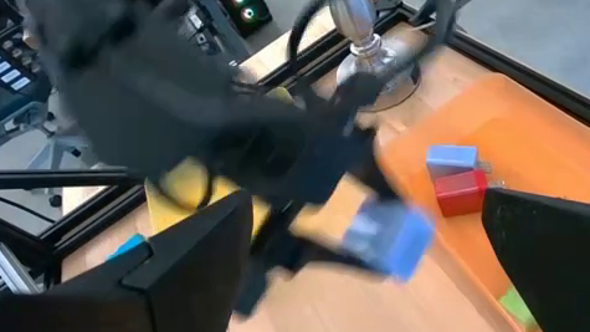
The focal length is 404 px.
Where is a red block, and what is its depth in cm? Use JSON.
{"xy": [461, 190], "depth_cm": 42.8}
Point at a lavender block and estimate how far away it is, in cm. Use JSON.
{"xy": [451, 159], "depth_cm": 45.5}
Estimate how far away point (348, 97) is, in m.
0.214
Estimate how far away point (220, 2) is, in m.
2.433
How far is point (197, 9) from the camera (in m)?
2.252
